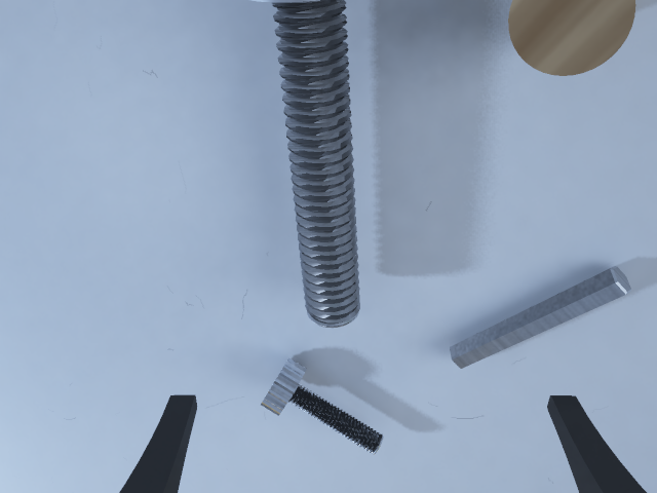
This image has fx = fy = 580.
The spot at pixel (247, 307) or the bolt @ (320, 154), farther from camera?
spot at pixel (247, 307)

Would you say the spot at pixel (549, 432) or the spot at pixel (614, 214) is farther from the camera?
spot at pixel (549, 432)

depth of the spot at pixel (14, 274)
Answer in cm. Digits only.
24.9

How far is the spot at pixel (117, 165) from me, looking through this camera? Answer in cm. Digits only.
19.0

